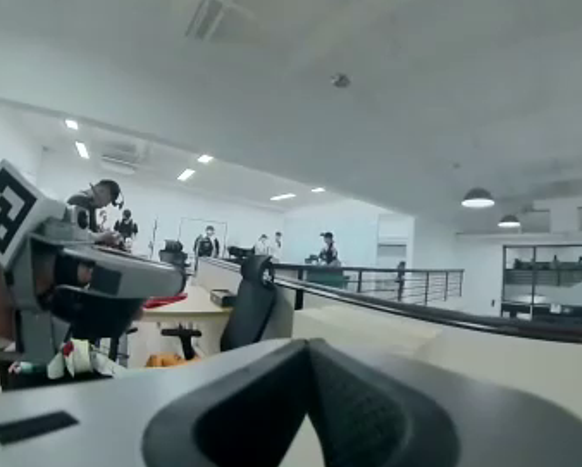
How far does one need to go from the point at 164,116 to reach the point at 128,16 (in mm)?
1189

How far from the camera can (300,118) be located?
128.34 inches

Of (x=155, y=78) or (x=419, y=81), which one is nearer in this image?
(x=155, y=78)

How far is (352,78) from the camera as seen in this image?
9.902ft

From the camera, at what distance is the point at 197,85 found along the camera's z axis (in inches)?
99.51

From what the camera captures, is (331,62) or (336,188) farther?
(336,188)

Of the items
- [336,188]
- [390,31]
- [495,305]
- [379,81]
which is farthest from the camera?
[495,305]

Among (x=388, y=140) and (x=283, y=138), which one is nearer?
(x=283, y=138)

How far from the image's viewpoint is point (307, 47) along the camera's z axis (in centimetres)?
261.3

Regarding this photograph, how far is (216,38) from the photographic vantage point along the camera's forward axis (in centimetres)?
251.0

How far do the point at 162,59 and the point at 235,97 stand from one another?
913 mm

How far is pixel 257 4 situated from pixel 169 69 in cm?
115.2

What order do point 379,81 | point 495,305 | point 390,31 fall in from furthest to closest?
1. point 495,305
2. point 379,81
3. point 390,31

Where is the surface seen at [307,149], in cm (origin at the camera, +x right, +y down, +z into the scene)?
(21.9, -116.3, 343.5)

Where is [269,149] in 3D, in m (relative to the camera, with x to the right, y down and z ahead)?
(-0.281, -1.064, 3.162)

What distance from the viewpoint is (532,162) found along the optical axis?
12.637ft

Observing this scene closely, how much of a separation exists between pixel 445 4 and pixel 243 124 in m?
2.56

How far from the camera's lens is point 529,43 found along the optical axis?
171.3 centimetres

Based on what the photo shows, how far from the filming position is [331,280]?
391.4cm

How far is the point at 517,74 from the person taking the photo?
2.19m

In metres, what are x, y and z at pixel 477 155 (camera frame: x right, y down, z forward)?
(3.630, -1.462, 4.163)

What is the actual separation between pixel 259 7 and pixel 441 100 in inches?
107.86

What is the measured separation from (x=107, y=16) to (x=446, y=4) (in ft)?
11.25
